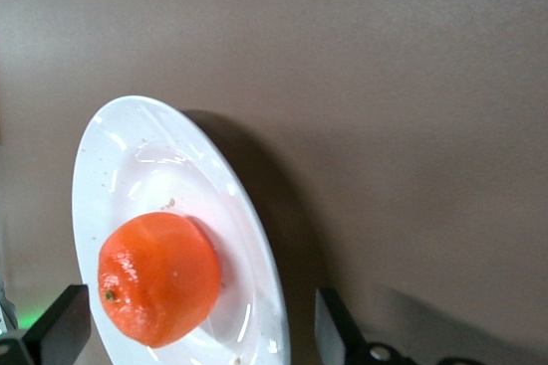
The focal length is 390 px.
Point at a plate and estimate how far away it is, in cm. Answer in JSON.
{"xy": [145, 159], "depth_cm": 26.7}
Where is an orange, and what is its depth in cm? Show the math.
Position in the image: (159, 268)
Edge pixels: (105, 312), (210, 242)
Size in the image = sqrt((210 - 105)^2 + (312 - 242)^2) = 126 px
Actual size: about 6.8 cm
Distance = focal length * actual size / size in the image = 390 * 6.8 / 126 = 21.0 cm
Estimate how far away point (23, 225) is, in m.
0.57
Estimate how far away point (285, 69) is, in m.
0.19
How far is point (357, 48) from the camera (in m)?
0.16
